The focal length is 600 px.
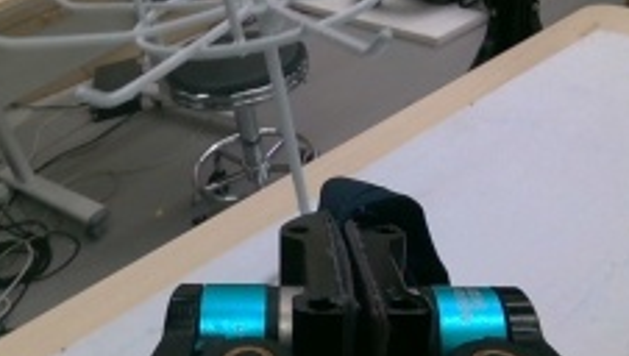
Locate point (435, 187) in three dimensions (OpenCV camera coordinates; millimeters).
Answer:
(91, 8, 465)

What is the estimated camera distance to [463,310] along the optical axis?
8.5 cm

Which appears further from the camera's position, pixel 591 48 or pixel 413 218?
pixel 591 48

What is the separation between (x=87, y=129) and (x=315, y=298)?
221.6 cm

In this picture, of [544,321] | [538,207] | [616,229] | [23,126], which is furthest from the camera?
[23,126]

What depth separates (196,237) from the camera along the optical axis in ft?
1.588

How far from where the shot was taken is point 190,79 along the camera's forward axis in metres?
1.264

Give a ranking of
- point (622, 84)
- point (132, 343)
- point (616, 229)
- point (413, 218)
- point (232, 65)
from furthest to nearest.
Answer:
1. point (232, 65)
2. point (622, 84)
3. point (616, 229)
4. point (132, 343)
5. point (413, 218)

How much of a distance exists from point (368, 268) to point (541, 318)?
0.948ft

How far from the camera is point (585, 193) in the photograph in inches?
17.11

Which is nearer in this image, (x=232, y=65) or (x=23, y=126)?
(x=232, y=65)

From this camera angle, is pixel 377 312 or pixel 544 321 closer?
pixel 377 312

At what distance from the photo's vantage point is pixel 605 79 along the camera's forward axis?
1.855 ft

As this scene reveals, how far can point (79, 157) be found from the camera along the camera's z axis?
1970 mm

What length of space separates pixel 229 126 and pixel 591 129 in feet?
5.182

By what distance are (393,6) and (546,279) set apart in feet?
7.950

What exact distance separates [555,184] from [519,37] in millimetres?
1193

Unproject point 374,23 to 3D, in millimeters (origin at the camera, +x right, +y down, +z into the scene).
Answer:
(238, -623, 2544)

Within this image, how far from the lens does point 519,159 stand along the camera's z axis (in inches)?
18.90

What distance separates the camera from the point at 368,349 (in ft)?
0.264

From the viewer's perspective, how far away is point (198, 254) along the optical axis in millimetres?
457

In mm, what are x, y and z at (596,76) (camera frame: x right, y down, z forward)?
(254, -90, 571)

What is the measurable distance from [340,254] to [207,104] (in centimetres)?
118.0
